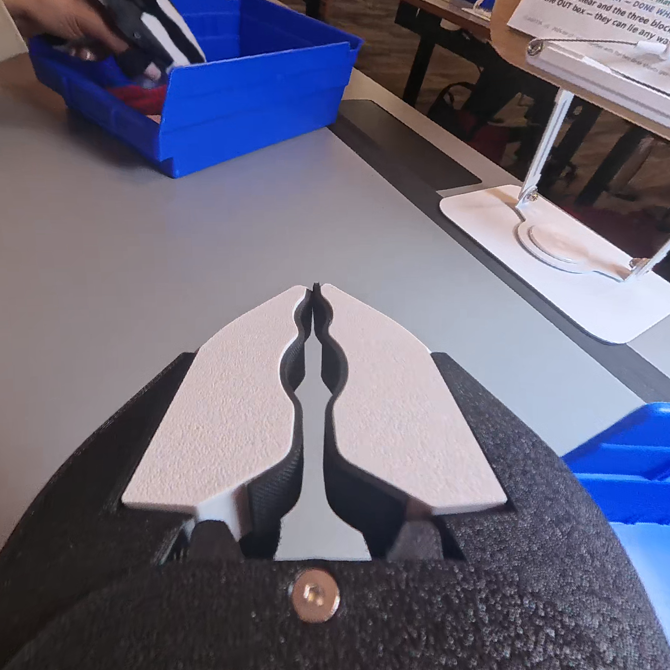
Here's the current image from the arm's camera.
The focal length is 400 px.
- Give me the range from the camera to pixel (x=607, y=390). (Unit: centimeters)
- It's 31.7 cm away.
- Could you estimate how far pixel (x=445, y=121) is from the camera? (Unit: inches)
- Roughly 78.8 in.
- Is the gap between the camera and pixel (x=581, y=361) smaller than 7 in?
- no
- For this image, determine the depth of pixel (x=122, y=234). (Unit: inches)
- It's roughly 12.2 in from the lens.
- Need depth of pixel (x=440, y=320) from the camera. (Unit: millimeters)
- Approximately 326 mm.
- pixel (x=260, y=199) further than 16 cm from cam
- yes
